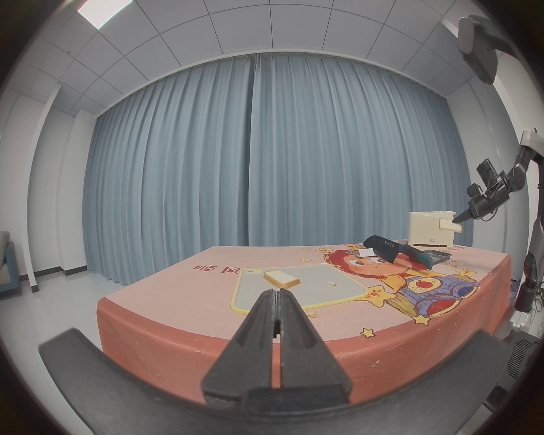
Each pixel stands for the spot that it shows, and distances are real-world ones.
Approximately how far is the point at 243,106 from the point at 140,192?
1.400 metres

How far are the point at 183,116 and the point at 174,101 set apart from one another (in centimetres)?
38.2

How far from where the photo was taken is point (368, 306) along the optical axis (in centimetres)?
18.8

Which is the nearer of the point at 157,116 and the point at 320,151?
the point at 320,151

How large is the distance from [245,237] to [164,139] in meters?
1.388

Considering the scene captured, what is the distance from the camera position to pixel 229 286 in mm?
287

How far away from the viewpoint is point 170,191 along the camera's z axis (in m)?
1.252

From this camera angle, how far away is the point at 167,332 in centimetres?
13.2

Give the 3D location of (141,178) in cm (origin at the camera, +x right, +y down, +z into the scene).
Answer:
(-142.9, -42.3, 125.3)

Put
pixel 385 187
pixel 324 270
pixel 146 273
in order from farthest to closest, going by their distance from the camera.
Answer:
1. pixel 146 273
2. pixel 385 187
3. pixel 324 270

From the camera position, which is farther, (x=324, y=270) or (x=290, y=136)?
(x=290, y=136)

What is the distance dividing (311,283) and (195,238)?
122.5 centimetres

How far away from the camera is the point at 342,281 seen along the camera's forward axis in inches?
11.43

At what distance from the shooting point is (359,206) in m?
1.154

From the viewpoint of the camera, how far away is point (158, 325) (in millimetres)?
140

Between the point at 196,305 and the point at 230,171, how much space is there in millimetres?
1147

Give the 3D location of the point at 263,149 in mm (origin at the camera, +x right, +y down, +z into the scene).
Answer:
(-69, -584, 1201)

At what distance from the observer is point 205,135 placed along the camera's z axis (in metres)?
1.216

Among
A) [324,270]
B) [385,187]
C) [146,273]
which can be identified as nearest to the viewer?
[324,270]

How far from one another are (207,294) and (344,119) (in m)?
1.627

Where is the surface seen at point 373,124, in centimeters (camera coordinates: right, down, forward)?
(100.0, -90.8, 111.7)

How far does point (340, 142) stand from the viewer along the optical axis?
1.138m
